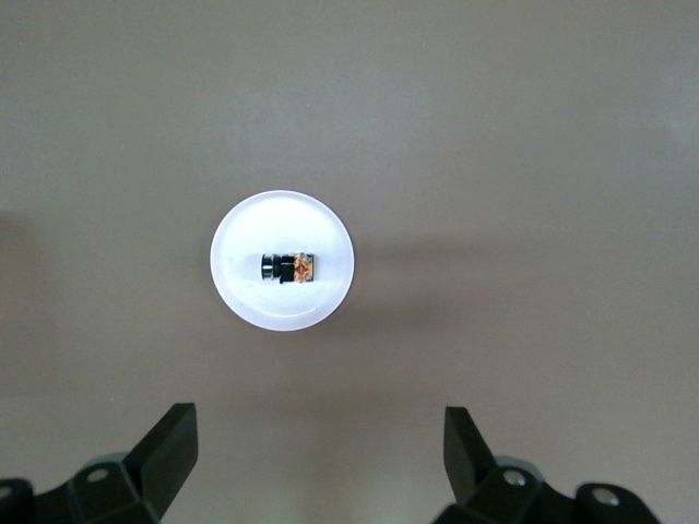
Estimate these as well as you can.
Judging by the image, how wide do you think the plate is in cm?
18.6 cm

